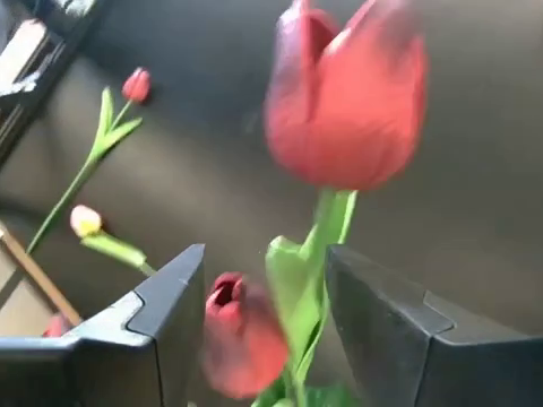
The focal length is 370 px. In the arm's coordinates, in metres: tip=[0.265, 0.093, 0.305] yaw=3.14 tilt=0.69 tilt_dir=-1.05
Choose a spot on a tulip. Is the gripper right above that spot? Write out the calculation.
Tulip: at (346, 92)
Where the gripper would land: (363, 279)
Error right in the picture ≈ 0.026 m (as if seen from straight overhead; perspective puts the point's pixel left of the landing spot)
Error up in the picture ≈ 0.038 m
Picture right, in the arm's axes = (cos(yaw), sin(yaw)) = (cos(3.14), sin(3.14)) = (-1.000, 0.002)
Picture up, in the arm's axes = (-sin(yaw), cos(yaw)) = (-0.002, -1.000)
Move = error right × picture right + error up × picture up = 0.026 × (-1.000, 0.002) + 0.038 × (-0.002, -1.000) = (-0.026, -0.038) m
New position = tip + move = (0.265, 0.093) + (-0.026, -0.038) = (0.239, 0.055) m
Distance to move = √((-0.026)² + (-0.038)²) = 0.046 m
Lined up (within 0.02 m)? 0.046 ≥ 0.02, so no
